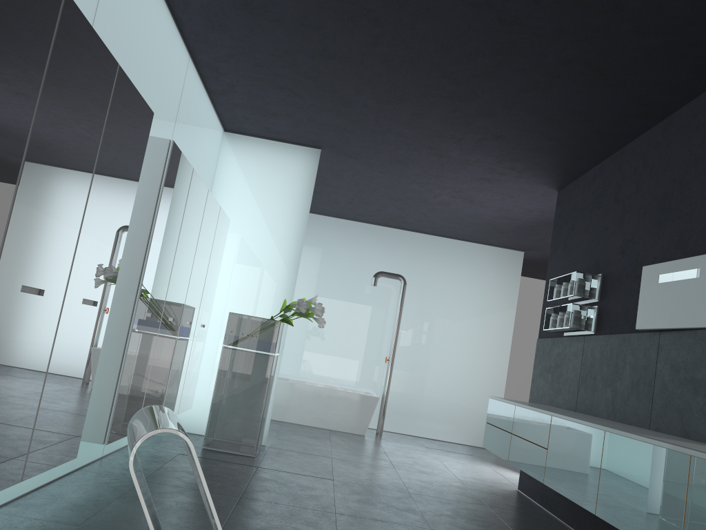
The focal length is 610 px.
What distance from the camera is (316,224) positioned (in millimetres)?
11630

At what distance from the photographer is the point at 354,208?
1070 centimetres

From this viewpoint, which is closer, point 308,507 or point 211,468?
point 308,507

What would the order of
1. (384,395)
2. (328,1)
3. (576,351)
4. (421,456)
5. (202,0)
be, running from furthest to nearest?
(384,395), (421,456), (576,351), (202,0), (328,1)

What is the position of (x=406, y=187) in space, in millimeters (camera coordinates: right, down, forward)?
(779, -1326, 8915)

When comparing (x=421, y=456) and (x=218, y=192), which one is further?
(x=421, y=456)

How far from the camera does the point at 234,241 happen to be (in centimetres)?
766

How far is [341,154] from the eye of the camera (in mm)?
7946

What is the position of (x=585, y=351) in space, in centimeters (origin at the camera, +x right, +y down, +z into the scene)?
(235, 74, 618)

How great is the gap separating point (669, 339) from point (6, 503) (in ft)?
15.6

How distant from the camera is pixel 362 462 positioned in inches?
294

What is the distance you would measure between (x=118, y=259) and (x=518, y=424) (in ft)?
12.4

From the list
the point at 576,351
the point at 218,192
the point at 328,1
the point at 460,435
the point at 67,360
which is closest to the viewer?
the point at 67,360

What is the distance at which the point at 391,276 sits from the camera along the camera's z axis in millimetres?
10815

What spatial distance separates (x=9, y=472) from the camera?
9.45 feet

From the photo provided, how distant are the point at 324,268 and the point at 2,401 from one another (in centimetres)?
893

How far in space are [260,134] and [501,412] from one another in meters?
4.44

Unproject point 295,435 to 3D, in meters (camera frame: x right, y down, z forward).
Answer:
(-0.83, 2.25, 8.78)

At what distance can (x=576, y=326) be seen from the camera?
20.0 feet

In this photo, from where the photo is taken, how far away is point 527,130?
6.19 m

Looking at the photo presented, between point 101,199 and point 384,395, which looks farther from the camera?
point 384,395

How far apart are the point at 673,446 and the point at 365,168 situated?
5.88 m

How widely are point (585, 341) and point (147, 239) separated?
436 cm
